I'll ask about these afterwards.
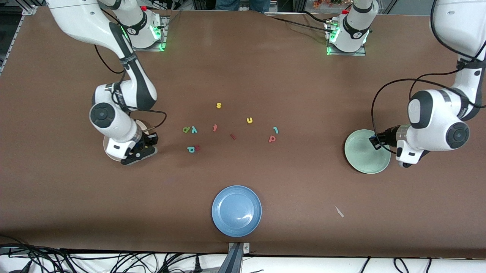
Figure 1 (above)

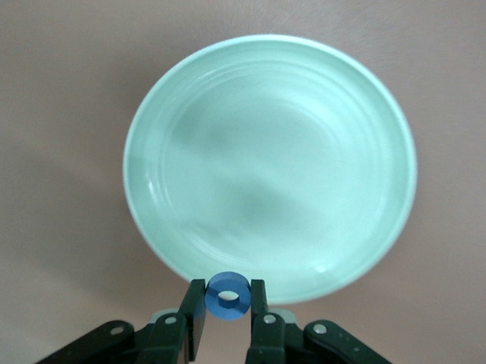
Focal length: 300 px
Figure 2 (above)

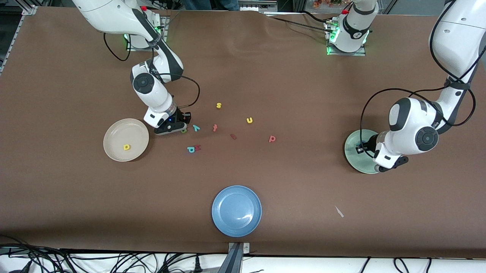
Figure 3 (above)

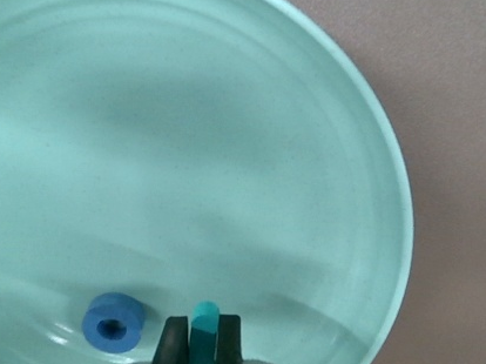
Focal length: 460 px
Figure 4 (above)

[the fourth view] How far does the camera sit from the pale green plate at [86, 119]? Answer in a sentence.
Its depth is about 15.7 centimetres.
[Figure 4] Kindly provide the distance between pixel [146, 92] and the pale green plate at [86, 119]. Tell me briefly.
Close to 2.4 centimetres.
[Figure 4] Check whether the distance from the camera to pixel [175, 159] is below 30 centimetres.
Yes.
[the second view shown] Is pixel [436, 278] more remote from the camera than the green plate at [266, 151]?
Yes.
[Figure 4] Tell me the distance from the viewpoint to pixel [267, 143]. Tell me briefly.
16.2 centimetres, roughly.
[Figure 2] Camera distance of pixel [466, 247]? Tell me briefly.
Close to 23.7 centimetres.
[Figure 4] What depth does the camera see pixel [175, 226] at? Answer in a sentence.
I'd estimate 17.3 centimetres.
